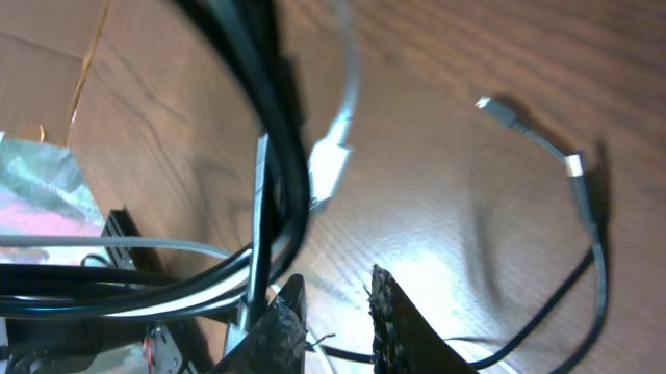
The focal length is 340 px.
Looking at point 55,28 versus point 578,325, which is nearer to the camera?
point 578,325

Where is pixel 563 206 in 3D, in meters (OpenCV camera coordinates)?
(0.146, 0.013, 0.209)

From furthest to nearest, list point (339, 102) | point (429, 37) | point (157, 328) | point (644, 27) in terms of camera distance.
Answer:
point (157, 328)
point (339, 102)
point (429, 37)
point (644, 27)

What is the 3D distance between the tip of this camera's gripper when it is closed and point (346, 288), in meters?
0.211

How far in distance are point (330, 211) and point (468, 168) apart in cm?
12.7

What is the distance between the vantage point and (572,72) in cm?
21.2

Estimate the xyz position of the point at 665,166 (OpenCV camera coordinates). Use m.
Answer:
(0.184, -0.010, 0.184)

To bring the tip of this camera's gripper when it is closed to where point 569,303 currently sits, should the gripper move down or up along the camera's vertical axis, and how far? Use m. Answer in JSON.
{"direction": "down", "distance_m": 0.037}

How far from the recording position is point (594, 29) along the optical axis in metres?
0.207

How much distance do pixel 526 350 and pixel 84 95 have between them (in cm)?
88.3

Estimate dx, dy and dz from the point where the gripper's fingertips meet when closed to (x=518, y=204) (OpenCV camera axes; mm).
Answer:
(126, -22, 129)

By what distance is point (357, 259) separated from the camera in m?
0.294

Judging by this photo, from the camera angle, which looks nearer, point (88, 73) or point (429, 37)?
point (429, 37)

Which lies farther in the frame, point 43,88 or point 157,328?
point 43,88

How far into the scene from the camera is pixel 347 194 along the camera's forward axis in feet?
1.000

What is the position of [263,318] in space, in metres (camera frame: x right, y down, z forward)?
(-0.014, 0.028, 0.071)

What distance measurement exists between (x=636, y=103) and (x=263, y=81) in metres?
0.231

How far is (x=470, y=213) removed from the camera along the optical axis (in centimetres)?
24.1

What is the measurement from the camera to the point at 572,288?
20.3 centimetres

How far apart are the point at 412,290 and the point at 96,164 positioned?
2.172ft

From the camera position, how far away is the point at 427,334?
0.063 meters

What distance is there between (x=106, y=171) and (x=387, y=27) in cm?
58.2

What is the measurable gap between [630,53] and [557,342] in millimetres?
178

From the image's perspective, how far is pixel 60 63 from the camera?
69.8cm

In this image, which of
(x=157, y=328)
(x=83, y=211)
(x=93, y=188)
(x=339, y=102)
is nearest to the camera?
(x=339, y=102)

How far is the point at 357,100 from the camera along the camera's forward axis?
307 millimetres

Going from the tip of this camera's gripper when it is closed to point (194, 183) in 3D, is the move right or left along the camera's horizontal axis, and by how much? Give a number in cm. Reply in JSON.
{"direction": "left", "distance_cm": 18.1}
